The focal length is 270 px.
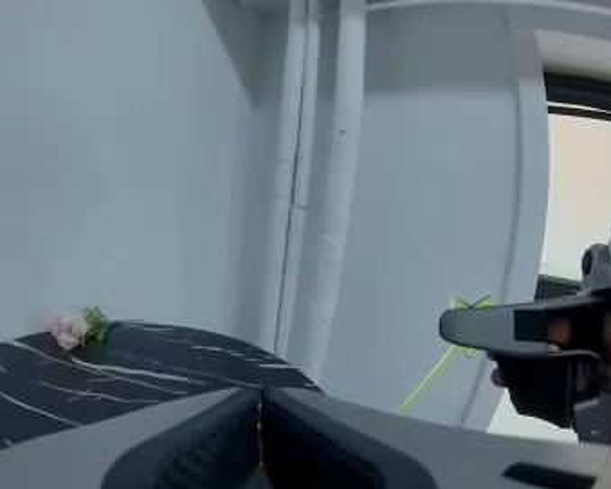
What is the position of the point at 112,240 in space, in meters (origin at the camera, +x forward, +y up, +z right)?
(0.697, 0.016, -0.579)

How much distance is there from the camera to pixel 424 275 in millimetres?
1011

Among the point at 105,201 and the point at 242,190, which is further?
the point at 242,190

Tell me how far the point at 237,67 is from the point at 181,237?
831mm

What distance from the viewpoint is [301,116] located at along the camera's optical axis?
3.003 ft

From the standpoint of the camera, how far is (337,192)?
87.1 cm

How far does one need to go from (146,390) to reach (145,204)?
602 mm

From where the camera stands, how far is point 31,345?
439 millimetres

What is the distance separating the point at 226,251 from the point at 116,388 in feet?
2.75

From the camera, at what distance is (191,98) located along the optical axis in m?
0.91

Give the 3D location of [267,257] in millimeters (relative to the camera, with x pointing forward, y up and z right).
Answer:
(979, -46, -136)

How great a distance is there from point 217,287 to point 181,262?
259 millimetres

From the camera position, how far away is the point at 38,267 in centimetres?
49.9

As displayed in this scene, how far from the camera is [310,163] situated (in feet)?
3.05

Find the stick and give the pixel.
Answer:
(442, 361)

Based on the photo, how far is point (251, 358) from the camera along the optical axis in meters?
0.64

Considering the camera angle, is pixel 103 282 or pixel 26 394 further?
pixel 103 282

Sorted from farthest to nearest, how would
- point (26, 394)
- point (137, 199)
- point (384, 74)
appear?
point (384, 74), point (137, 199), point (26, 394)
